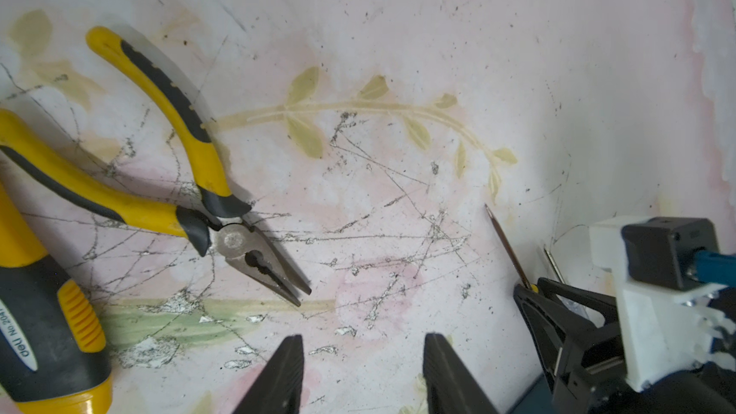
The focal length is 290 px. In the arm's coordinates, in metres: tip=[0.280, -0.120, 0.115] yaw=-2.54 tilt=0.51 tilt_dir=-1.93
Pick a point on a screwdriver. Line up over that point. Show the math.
Screwdriver: pixel (27, 319)
Spot straight below the gripper: (299, 246)
Error right in the image ≈ -0.119 m
Error up in the image ≈ -0.004 m
Image right, in the arm's axes = (cos(yaw), sin(yaw)) = (cos(-2.54), sin(-2.54)) = (-0.824, -0.566)
Image up, in the arm's axes = (-sin(yaw), cos(yaw)) = (0.566, -0.824)
Move = error right × image right + error up × image up = -0.119 × (-0.824, -0.566) + (-0.004) × (0.566, -0.824) = (0.096, 0.071) m
New position = tip + move = (0.280, -0.120) + (0.096, 0.071) = (0.376, -0.049) m
Distance to move = √(0.096² + 0.071²) = 0.119 m
Lined up already (within 0.02 m)? 0.119 ≥ 0.02, so no
